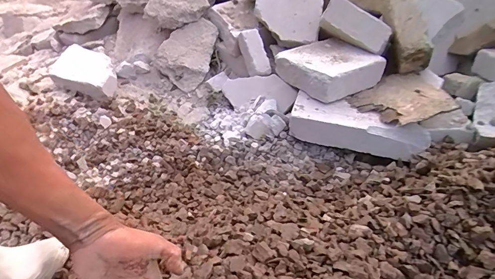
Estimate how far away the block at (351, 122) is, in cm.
85.6
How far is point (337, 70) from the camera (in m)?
0.899
